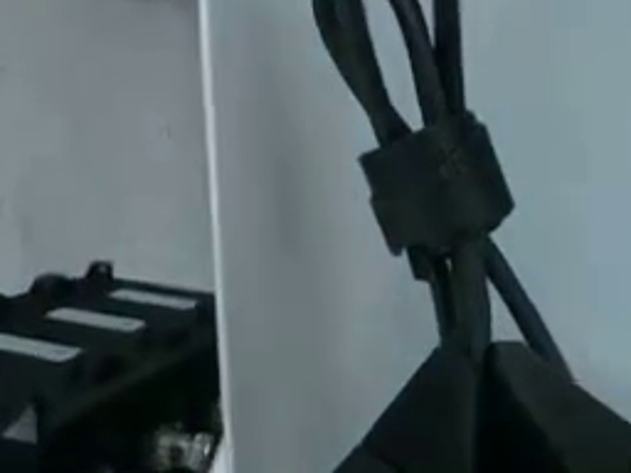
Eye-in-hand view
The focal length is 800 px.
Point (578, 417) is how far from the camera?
7.8 cm
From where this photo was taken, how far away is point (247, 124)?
11.7 cm
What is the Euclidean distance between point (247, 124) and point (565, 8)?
9.6 cm
